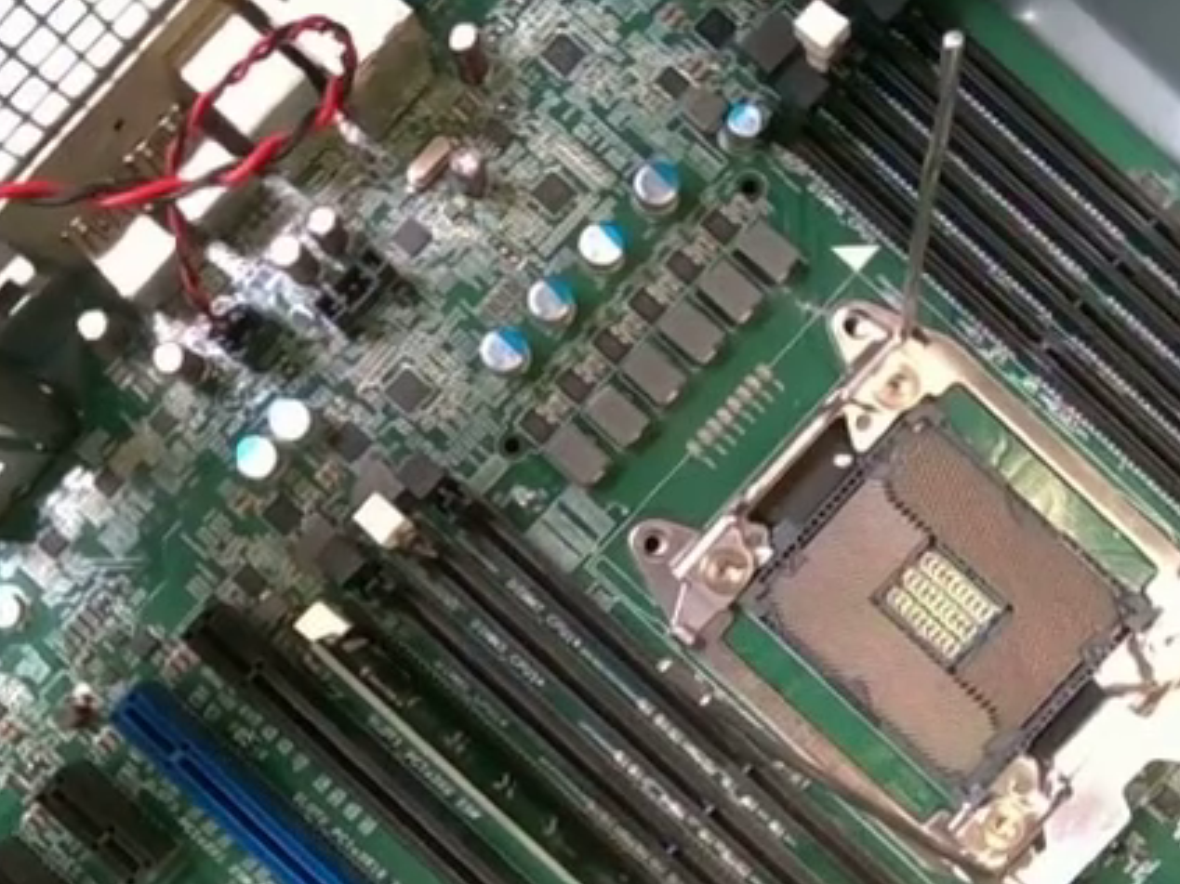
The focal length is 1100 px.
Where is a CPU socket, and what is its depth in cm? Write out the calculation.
Position in the image: (955, 598)
Endpoints: (798, 766), (1088, 460)
Size in the image = sqrt((1088 - 798)^2 + (766 - 460)^2) = 422 px
Real size: about 7.9 cm
Depth = focal length * real size / size in the image = 1100 * 7.9 / 422 = 20.6 cm
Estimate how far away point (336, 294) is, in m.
0.200
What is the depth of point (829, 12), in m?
0.188
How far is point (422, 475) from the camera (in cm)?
18.9
